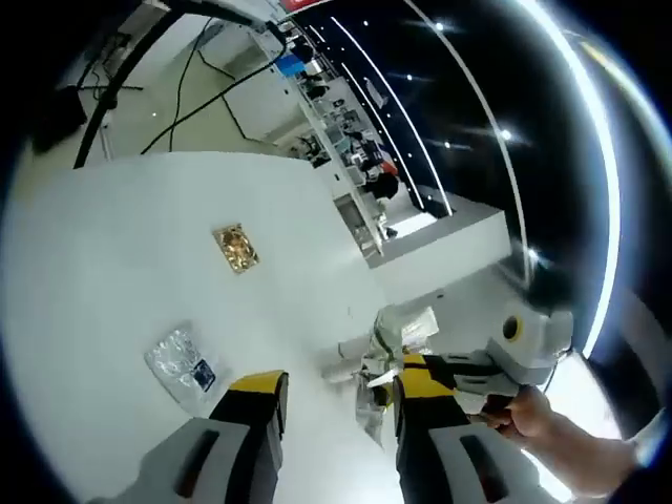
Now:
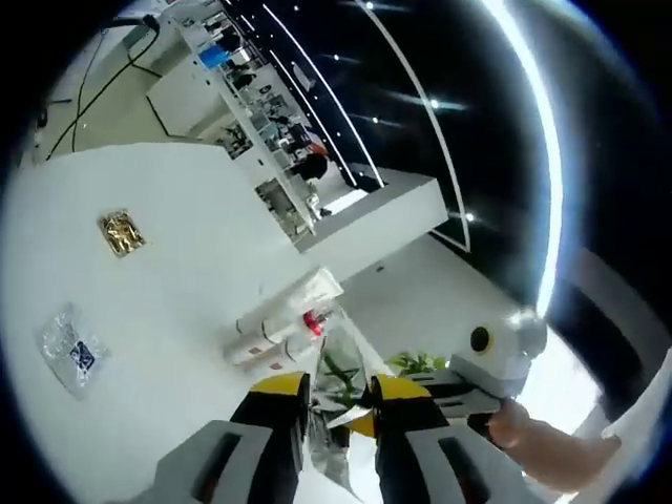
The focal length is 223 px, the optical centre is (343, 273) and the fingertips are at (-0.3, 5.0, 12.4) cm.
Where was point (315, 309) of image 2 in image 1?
[412, 343]
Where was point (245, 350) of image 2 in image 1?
[345, 373]
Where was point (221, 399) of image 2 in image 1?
[315, 418]
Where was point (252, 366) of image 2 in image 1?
[343, 388]
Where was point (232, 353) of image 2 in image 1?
[331, 375]
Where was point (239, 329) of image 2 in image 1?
[342, 353]
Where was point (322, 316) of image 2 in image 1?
[416, 349]
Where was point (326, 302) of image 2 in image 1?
[421, 338]
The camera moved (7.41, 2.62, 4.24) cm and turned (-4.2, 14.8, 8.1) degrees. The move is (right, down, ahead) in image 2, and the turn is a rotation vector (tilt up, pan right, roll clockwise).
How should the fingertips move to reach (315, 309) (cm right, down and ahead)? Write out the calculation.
Same point in image 1: (412, 343)
Lens distortion: too large to triangulate
Depth ≈ 30.3 cm
Right of the camera = (x − centre x) × depth / focal length = (315 − 343) × 30.3 / 223 = -3.8 cm
Down from the camera = (y − centre y) × depth / focal length = (309 − 273) × 30.3 / 223 = 4.9 cm
From the fingertips = (right, down, depth) − fingertips = (-3.8, 4.9, 30.3) − (-0.3, 5.0, 12.4) = (-3.5, -0.1, 17.9) cm
Would the fingertips close on that exact spot? no
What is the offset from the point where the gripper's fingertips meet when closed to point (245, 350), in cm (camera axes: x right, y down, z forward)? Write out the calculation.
Same point in image 1: (345, 373)
Lens distortion: too large to triangulate
Depth ≈ 25.9 cm
Right of the camera ≈ -12.8 cm
Down from the camera ≈ 10.0 cm
From the fingertips = (right, down, depth) − fingertips = (-12.8, 10.0, 25.9) − (-0.3, 5.0, 12.4) = (-12.5, 5.0, 13.5) cm
Would the fingertips close on that exact spot? no
